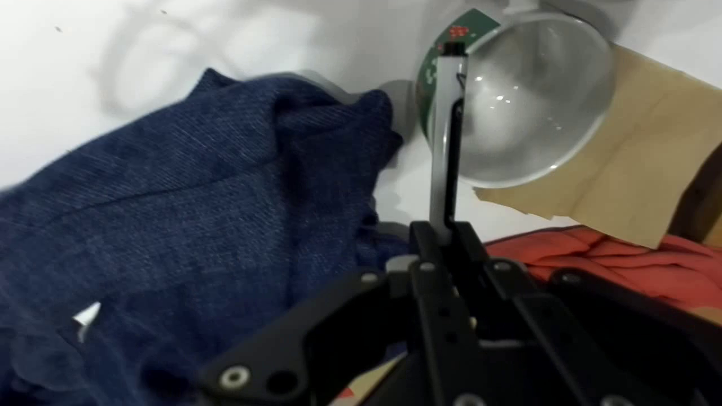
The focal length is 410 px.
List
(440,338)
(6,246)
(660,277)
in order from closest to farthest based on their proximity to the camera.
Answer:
(440,338) → (6,246) → (660,277)

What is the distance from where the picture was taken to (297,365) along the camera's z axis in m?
0.089

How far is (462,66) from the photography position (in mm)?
147

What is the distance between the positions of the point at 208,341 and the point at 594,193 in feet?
1.362

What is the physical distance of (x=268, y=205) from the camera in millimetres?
312

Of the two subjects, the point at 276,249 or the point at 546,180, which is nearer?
the point at 276,249

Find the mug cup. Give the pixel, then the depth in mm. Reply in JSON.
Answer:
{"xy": [531, 101], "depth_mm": 313}

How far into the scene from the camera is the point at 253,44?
0.302 m

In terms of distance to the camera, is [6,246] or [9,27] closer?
[9,27]

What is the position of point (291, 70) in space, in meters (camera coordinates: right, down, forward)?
(-0.056, -0.103, 0.318)

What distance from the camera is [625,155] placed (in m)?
0.415

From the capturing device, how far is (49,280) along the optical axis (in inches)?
12.68

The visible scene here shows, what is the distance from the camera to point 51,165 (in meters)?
0.291

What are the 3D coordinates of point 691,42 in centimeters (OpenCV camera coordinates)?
(27.4, -13.7, 34.8)

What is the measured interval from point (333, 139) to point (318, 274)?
4.76 inches

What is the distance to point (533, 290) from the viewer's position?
0.371ft

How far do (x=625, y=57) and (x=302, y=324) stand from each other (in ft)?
1.196

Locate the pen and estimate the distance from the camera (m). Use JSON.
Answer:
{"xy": [446, 141], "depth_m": 0.157}

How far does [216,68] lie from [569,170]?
1.115 ft
